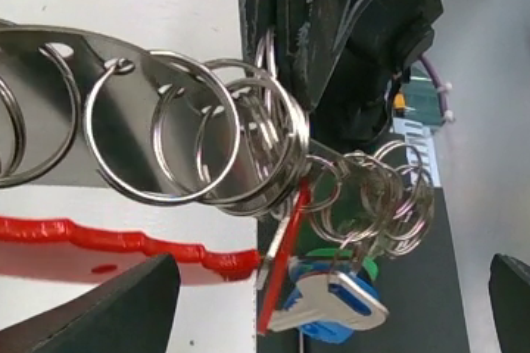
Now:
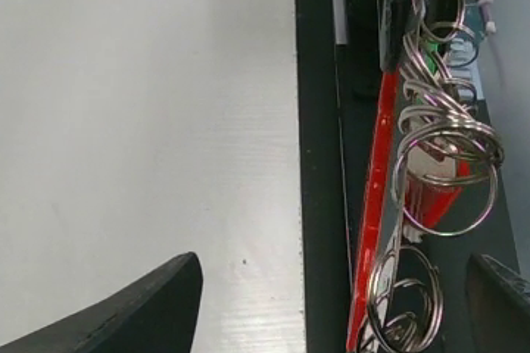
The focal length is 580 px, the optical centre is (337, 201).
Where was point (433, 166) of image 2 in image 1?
moved
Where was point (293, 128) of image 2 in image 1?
hidden
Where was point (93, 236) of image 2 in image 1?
[14, 301]
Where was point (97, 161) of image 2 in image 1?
[27, 211]
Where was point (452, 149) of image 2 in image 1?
moved
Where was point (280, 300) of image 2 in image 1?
out of view
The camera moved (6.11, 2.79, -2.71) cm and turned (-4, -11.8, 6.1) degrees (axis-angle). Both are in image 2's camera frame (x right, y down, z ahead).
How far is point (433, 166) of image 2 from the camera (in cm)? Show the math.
Match in image 1: it moved, so can't triangulate
Depth ≈ 14.7 cm
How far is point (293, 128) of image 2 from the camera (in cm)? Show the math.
Match in image 1: hidden, so can't triangulate
Depth ≈ 48.3 cm
